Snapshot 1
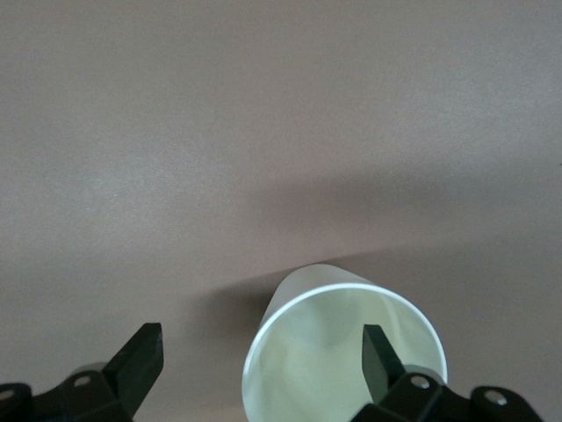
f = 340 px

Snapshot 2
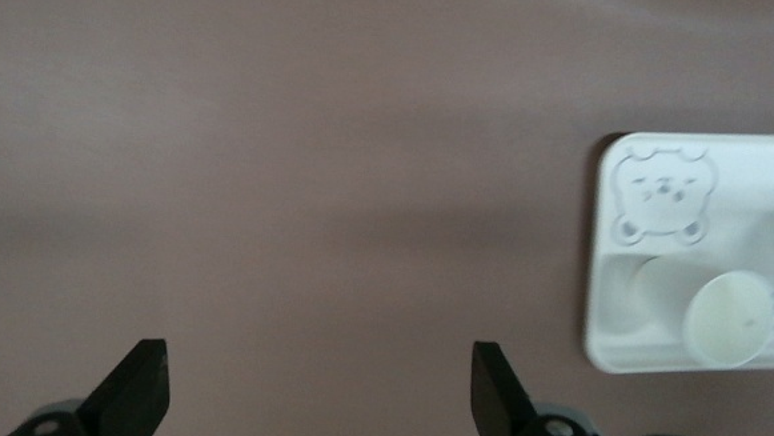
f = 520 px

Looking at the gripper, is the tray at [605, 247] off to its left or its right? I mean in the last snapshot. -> Right, as far as I can tell.
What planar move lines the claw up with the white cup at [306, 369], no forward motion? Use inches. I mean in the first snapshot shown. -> Needs 0.9 inches to the right and 1.0 inches down to point at the white cup at [306, 369].
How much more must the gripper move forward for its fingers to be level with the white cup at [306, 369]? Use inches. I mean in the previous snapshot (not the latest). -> Roughly 0.9 inches ahead of the tips.
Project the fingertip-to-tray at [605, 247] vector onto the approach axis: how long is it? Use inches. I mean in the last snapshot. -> Approximately 12.0 inches.
